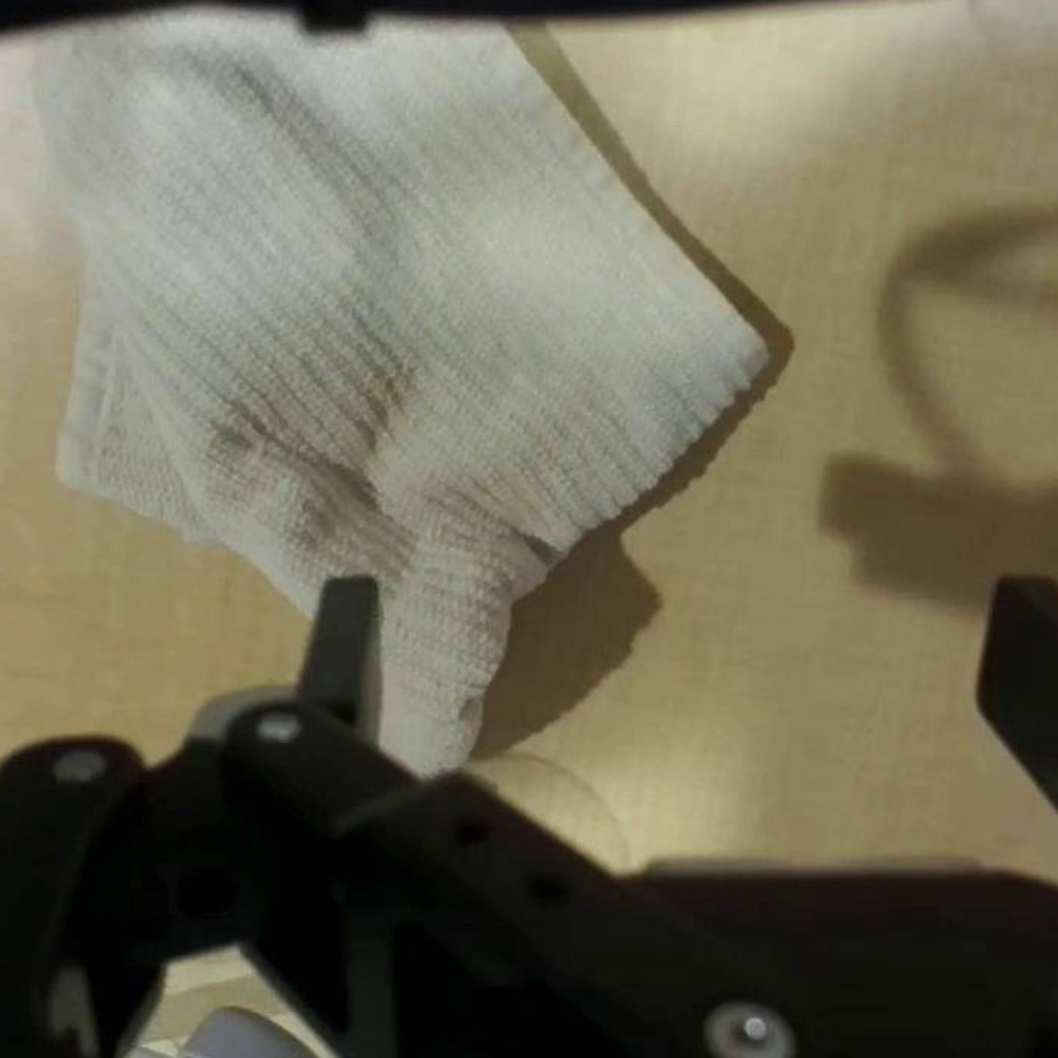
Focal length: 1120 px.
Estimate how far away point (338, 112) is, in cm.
26.8
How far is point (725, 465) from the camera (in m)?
0.321
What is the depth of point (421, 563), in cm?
28.0
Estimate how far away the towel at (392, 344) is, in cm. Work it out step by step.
Physical size ≈ 17.3 cm
Edge pixels: (50, 59), (606, 523)
Size in pixels = sqrt((606 - 50)^2 + (523 - 59)^2) = 724 px
Depth = focal length * physical size / size in pixels = 1120 * 17.3 / 724 = 26.8 cm
